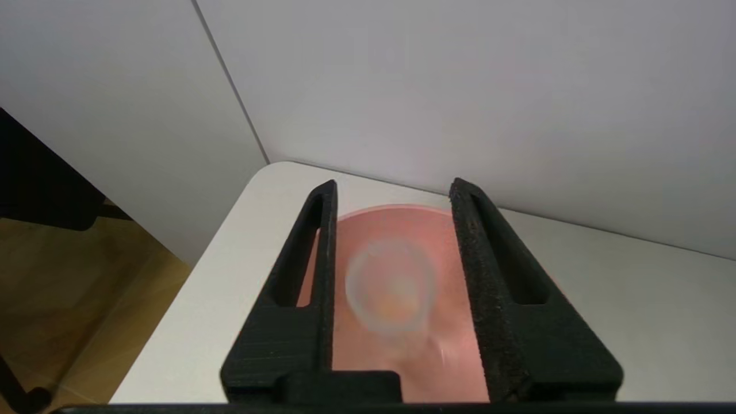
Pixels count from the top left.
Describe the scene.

A black two-fingered gripper points toward a white surface with a rounded corner, with a pink rounded object between its fingers. Pale grey panels stand behind the surface. A brown floor and some dark objects show at the left.

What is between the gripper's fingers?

A rounded pink object with a blurry, pale circle on it is between the fingers, though it isn't clear whether they are gripping it.

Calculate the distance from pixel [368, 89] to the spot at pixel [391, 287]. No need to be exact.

0.13m.

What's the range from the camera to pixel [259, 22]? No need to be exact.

0.22m.

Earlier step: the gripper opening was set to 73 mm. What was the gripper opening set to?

The gripper opening was set to 73 mm.

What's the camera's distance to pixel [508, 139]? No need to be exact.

0.23m.

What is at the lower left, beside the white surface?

It is a brown floor.

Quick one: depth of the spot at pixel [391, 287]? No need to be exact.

0.24m.

